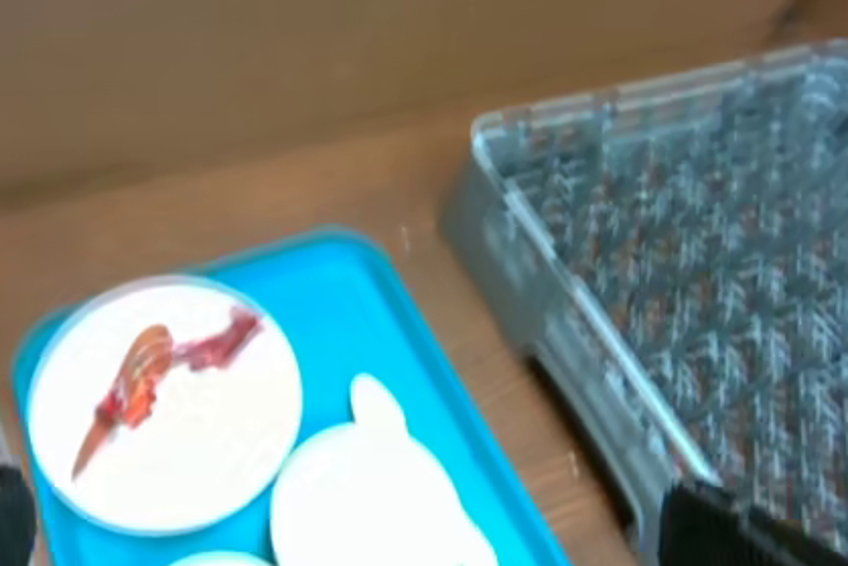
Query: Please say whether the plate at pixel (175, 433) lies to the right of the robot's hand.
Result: Nope.
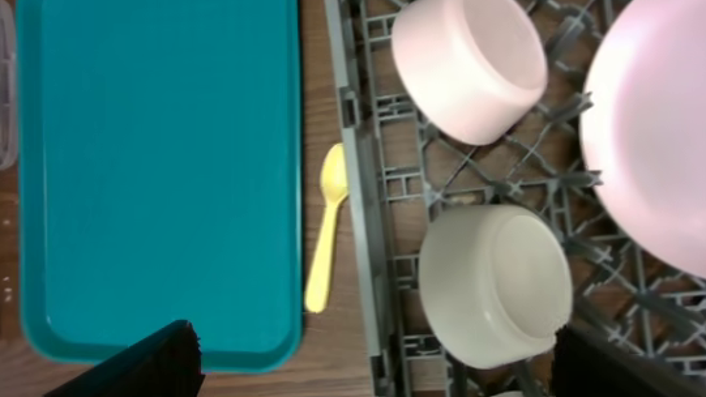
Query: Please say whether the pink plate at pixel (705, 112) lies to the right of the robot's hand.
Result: Yep.
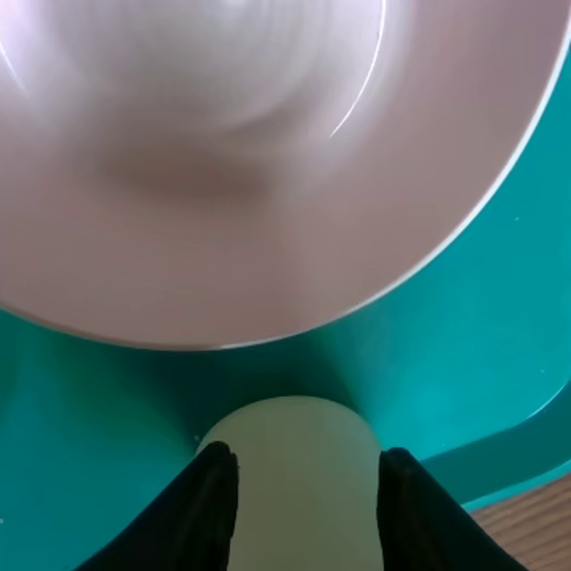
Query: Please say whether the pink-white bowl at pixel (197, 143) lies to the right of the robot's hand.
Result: Nope.
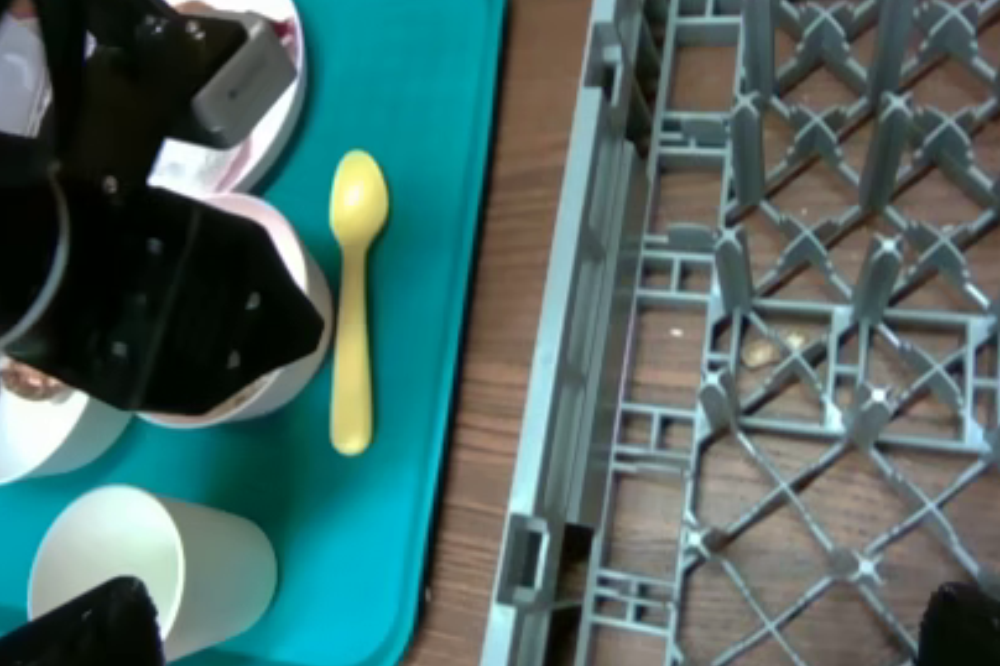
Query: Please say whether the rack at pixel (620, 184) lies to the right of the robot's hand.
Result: Yep.
